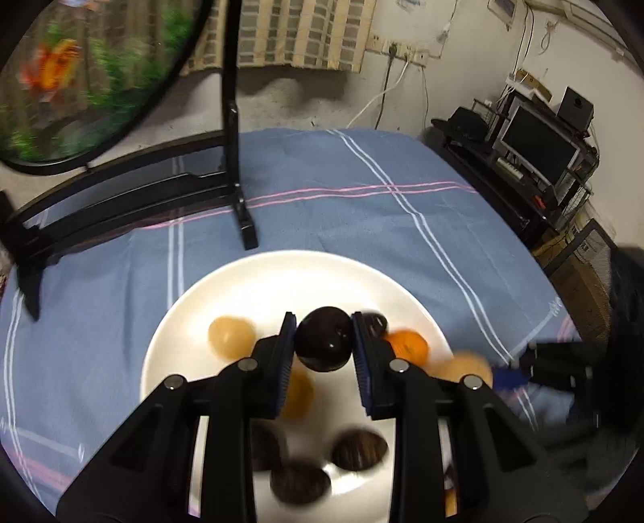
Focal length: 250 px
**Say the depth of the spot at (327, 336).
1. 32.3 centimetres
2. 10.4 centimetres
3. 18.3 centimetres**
2.

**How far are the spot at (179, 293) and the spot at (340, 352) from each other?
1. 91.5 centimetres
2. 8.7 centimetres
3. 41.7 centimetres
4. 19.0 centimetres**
4.

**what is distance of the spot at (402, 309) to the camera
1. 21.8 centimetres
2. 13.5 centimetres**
1.

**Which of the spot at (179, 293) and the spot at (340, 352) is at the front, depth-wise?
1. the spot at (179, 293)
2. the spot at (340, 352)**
2.

